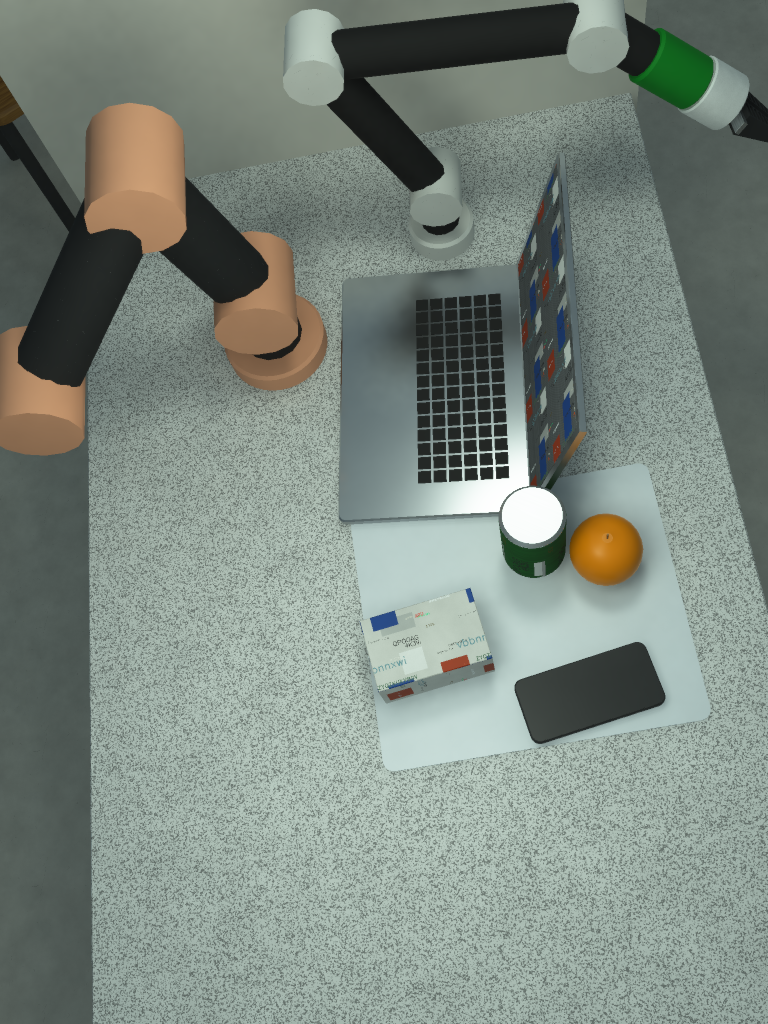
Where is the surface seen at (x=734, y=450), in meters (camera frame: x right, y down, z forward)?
(0.667, -0.117, 2.067)

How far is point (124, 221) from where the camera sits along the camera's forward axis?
1102 mm

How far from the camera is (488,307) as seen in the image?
4.626ft

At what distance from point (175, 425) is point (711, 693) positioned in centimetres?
74.6

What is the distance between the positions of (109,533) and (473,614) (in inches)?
19.29

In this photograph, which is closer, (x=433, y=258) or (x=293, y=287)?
(x=293, y=287)

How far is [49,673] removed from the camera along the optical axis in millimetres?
2100

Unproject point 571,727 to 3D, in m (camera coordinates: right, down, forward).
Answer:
(0.207, 0.238, 1.198)

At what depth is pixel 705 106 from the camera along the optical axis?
123.6cm

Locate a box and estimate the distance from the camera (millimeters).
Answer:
[427, 646], 1201 millimeters

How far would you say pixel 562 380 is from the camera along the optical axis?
1.170 meters

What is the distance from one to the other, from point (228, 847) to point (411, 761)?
0.740ft

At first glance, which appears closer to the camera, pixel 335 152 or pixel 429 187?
pixel 429 187

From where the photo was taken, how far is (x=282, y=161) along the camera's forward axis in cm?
156.9

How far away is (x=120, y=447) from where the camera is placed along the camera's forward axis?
56.24 inches

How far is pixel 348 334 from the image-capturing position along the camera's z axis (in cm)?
142.6

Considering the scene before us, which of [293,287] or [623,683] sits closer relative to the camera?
[623,683]

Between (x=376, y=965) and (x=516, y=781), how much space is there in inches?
9.57

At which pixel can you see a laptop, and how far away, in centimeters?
[462, 380], 137.4 centimeters
